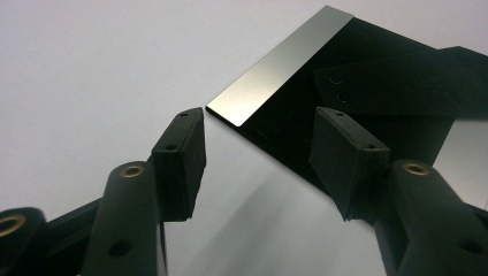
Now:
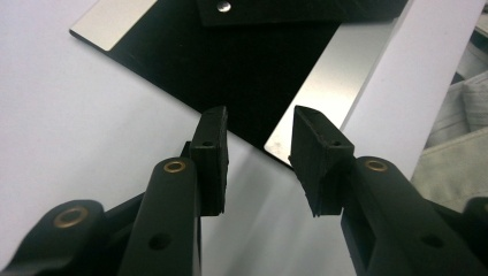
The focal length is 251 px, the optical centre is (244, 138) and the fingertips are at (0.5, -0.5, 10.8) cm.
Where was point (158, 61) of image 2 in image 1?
[283, 140]
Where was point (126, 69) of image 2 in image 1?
[253, 145]
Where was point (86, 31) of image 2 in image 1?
[220, 108]
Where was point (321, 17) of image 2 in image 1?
[436, 113]
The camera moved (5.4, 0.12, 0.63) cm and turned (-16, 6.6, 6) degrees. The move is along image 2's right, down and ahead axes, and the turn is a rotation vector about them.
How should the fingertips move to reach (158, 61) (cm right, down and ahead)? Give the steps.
In image 1: (283, 140)
Lens distortion: small
With the camera's turn undone = (283, 140) rotated by (16, -6.6, -6) degrees = (251, 66)
Parallax in x = 251 - 158 = 93 px
Pixels from centre = 251 - 244 = 7 px
Depth = (focal length * move right - pixels from centre * move ahead) / parallax = (251 * 5.4 - 7 * 0.63) / 93 = (1355.4 - 4.41) / 93 = 1350.99 / 93 = 14.5 cm
Right of the camera = (x - centre x) * depth / focal length = (158 - 244) * 14.5 / 251 = -5.0 cm
Down from the camera = (y - centre y) * depth / focal length = (61 - 138) * 14.5 / 251 = -4.4 cm
From the fingertips = (right, down, depth) - fingertips = (-5.0, -4.4, 14.5) - (0.5, -0.5, 10.8) = (-5.5, -3.9, 3.7) cm
Between the fingers? no
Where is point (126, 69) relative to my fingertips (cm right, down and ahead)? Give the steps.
In image 1: (253, 145)
Lens distortion: small
With the camera's turn undone = (253, 145) rotated by (16, -6.6, -6) degrees = (221, 74)
Parallax in x = 221 - 126 = 95 px
Pixels from centre = 221 - 244 = -23 px
Depth = (focal length * move right - pixels from centre * move ahead) / parallax = (251 * 5.4 - (-23) * 0.63) / 95 = (1355.4 - (-14.49)) / 95 = 1369.89 / 95 = 14.4 cm
Right of the camera = (x - centre x) * depth / focal length = (126 - 244) * 14.4 / 251 = -6.8 cm
Down from the camera = (y - centre y) * depth / focal length = (69 - 138) * 14.4 / 251 = -4.0 cm
From the fingertips = (right, down, depth) - fingertips = (-6.8, -4.0, 14.4) - (0.5, -0.5, 10.8) = (-7.3, -3.5, 3.6) cm
Between the fingers? no
